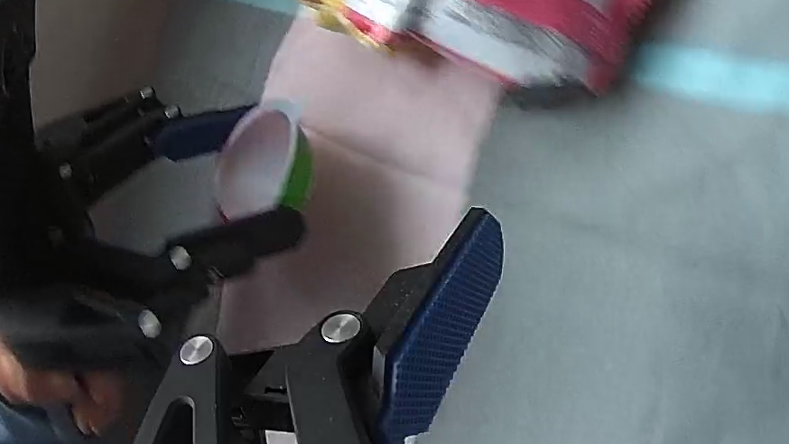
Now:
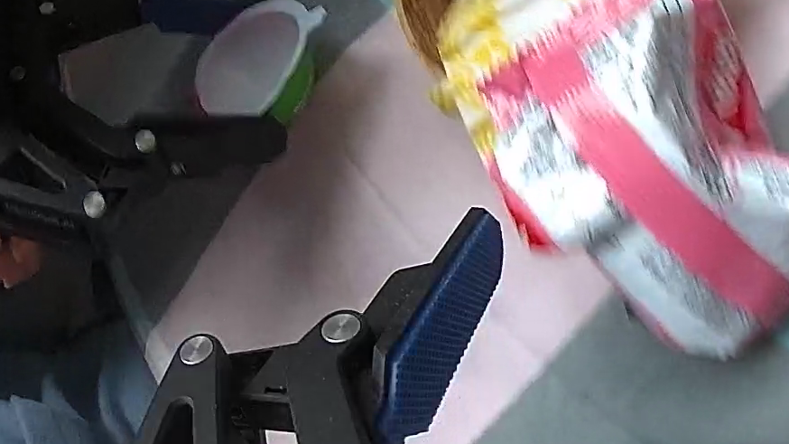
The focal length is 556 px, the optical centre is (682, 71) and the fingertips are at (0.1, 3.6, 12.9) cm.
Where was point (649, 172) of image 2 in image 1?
out of view
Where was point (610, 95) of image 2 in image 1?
out of view
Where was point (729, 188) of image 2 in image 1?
out of view
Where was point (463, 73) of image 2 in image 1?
out of view
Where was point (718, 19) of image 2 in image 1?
out of view
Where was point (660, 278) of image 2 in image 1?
[466, 23]
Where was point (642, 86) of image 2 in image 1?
out of view
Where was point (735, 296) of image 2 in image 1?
[533, 19]
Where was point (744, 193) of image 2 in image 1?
out of view
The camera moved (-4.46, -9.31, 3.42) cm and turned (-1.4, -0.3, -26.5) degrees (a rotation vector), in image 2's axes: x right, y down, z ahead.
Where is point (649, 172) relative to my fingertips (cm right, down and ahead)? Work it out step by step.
In image 1: out of view, so can't triangulate
Depth ≈ 11.7 cm
Right of the camera = (x - centre x) * depth / focal length = (649 - 682) * 11.7 / 556 = -0.7 cm
Down from the camera = (y - centre y) * depth / focal length = (172 - 71) * 11.7 / 556 = 2.1 cm
From the fingertips = (right, down, depth) - fingertips = (-0.7, 2.1, 11.7) - (0.1, 3.6, 12.9) = (-0.8, -1.5, -1.2) cm
Between the fingers? maybe
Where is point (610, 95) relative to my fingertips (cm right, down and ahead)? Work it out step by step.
In image 1: out of view, so can't triangulate
Depth ≈ 12.0 cm
Right of the camera = (x - centre x) * depth / focal length = (610 - 682) * 12.0 / 556 = -1.6 cm
Down from the camera = (y - centre y) * depth / focal length = (95 - 71) * 12.0 / 556 = 0.5 cm
From the fingertips = (right, down, depth) - fingertips = (-1.6, 0.5, 12.0) - (0.1, 3.6, 12.9) = (-1.7, -3.1, -0.9) cm
Between the fingers? no
